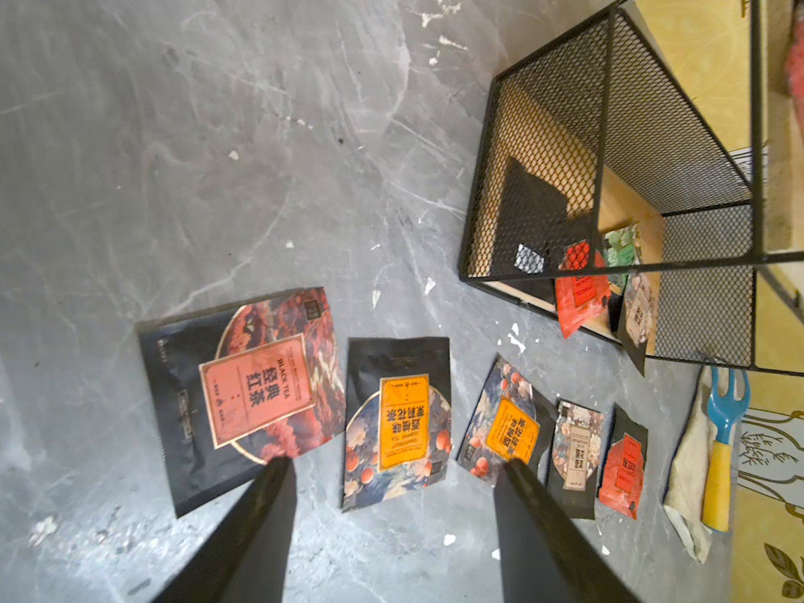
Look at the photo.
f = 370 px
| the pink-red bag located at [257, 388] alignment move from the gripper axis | 67 millimeters left and 48 millimeters down |
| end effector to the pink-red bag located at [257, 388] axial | 80 millimeters |
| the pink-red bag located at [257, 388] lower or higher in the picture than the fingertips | higher |
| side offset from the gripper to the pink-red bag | 67 millimeters left |
